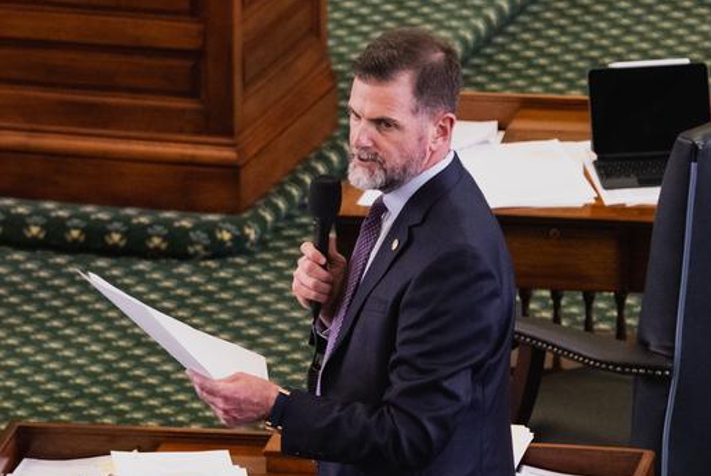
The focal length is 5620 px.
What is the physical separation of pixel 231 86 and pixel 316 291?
19.4 feet

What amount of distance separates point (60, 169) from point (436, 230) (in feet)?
22.5

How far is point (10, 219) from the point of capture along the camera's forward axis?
570 inches

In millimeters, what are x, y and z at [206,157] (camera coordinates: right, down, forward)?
(-380, -207, 14357)

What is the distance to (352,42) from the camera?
54.3ft

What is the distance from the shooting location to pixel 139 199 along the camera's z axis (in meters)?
14.6

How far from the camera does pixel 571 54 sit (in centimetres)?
1696

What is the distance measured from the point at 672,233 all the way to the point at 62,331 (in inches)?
166

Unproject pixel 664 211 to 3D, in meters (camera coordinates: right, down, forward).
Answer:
(0.53, -0.05, 9.58)

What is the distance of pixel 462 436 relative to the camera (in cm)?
793

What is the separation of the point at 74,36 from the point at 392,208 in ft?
21.5

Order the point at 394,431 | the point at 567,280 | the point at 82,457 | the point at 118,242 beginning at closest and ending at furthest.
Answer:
1. the point at 394,431
2. the point at 82,457
3. the point at 567,280
4. the point at 118,242

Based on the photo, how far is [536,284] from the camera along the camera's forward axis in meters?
10.9

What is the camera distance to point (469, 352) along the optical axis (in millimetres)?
7812

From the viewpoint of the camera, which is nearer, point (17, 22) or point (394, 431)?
point (394, 431)

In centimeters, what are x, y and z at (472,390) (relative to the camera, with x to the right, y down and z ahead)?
(16, 21, 787)

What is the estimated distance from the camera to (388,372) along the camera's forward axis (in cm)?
789

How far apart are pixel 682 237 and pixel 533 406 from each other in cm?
125

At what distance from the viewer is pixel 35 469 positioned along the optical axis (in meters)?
9.07

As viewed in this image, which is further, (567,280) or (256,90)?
(256,90)

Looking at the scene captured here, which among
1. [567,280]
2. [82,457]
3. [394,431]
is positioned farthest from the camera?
[567,280]

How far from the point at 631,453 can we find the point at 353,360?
49.0 inches

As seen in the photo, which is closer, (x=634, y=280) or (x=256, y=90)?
(x=634, y=280)
